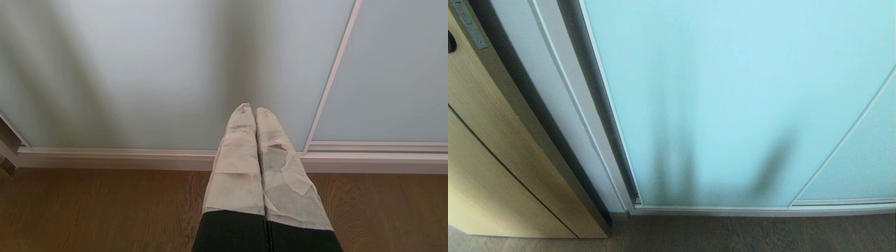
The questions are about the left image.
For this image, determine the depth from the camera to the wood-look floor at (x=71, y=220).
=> approx. 84.3 centimeters
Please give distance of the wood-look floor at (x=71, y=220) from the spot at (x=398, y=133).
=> approx. 99.5 centimeters
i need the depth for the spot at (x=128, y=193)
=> approx. 90.4 centimeters
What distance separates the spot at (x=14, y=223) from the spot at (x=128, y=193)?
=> approx. 32.6 centimeters
